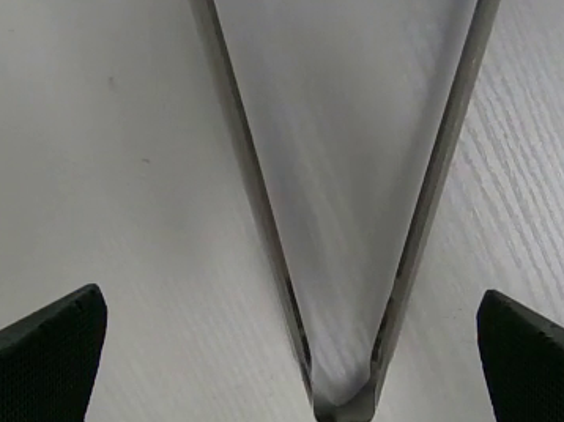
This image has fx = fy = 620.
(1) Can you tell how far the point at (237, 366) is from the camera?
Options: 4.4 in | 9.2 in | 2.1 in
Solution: 9.2 in
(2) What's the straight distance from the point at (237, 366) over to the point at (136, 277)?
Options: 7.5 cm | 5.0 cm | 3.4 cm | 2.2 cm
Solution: 5.0 cm
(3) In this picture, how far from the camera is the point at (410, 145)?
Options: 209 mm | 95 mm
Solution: 209 mm
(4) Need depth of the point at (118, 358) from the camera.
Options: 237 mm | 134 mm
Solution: 237 mm
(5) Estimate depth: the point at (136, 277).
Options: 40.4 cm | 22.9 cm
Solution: 22.9 cm
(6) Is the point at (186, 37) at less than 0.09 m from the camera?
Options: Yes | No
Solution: No
